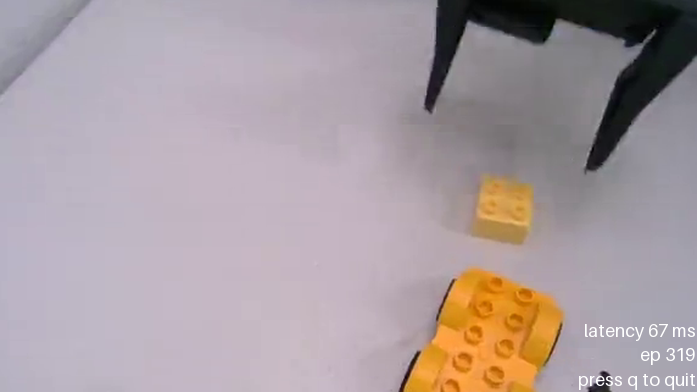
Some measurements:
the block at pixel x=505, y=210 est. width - 1.3 inches.
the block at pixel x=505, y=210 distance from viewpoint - 11.3 inches.
